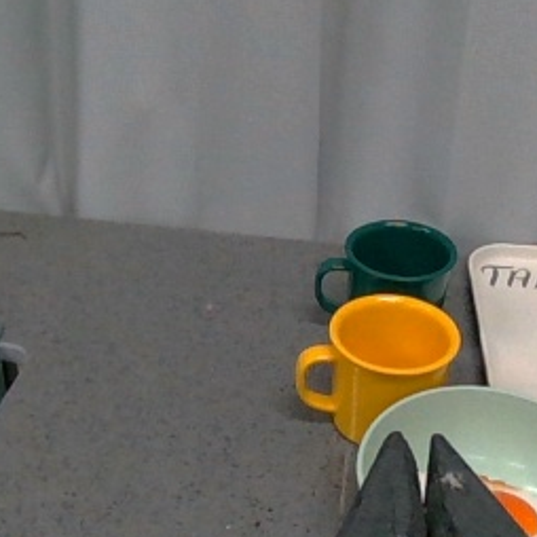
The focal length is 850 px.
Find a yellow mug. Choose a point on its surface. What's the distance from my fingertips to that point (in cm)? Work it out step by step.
Where the fingertips would meet: pixel (412, 461), depth: about 10.2 cm
Yellow mug: pixel (396, 343), depth: about 52.5 cm
Forward = object depth - fingertip depth = 52.5 - 10.2 = 42.3 cm
Right of the fingertips: about 3.3 cm
Down from the fingertips: about 0.3 cm
Distance = sqrt(forward^2 + right^2 + down^2) = sqrt(42.3^2 + 3.3^2 + 0.3^2) = 42.4 cm
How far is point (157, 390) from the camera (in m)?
0.548
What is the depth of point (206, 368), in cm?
57.0
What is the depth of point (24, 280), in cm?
65.2
